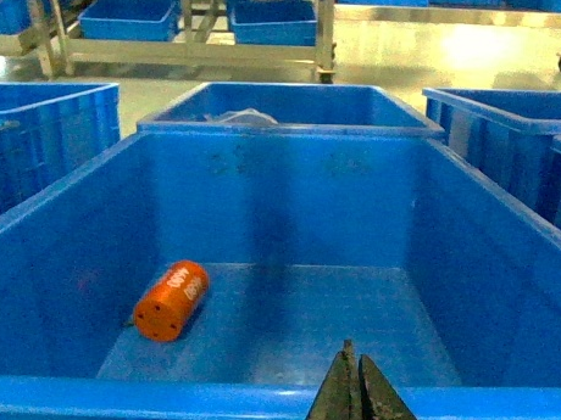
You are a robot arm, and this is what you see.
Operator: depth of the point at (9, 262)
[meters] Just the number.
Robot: 0.273
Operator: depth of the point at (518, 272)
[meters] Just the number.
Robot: 0.292
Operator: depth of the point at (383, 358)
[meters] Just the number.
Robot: 0.423
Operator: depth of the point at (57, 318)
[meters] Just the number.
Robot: 0.329
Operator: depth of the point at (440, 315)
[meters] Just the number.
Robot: 0.436
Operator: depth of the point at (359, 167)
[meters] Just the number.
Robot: 0.541
